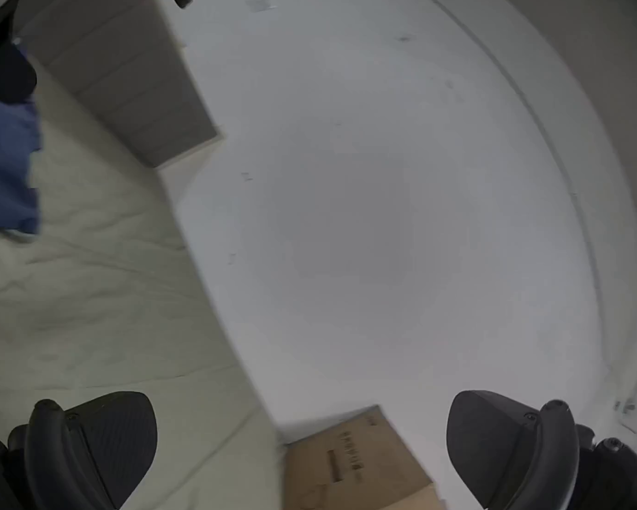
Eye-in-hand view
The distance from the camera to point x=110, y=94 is 0.557 metres.
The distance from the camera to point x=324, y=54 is 1.329 metres.
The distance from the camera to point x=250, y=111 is 1.225 metres.
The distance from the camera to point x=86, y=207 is 0.410 metres.
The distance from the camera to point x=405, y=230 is 1.244 metres.
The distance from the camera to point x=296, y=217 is 1.189 metres.
